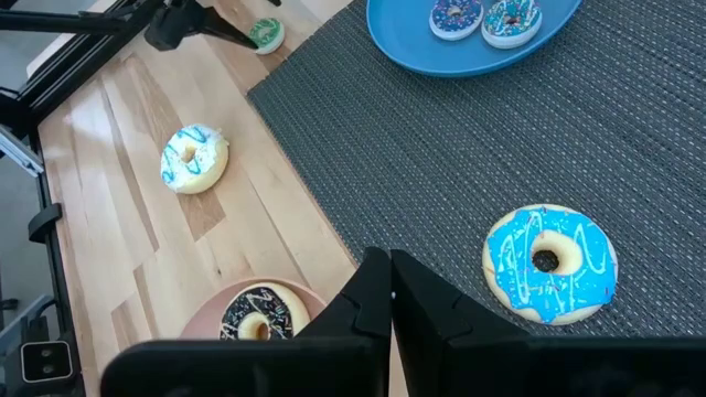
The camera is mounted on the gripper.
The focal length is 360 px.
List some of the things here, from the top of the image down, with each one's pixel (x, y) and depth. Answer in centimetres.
- blue frosted donut: [507, 23], 31.7 cm
- blue plate: [400, 29], 37.7 cm
- dark gray woven placemat: [606, 121], 28.2 cm
- white frosted donut: [195, 157], 39.3 cm
- blue frosted donut: [583, 279], 23.4 cm
- white frosted donut: [267, 310], 29.4 cm
- pink plate: [205, 323], 33.1 cm

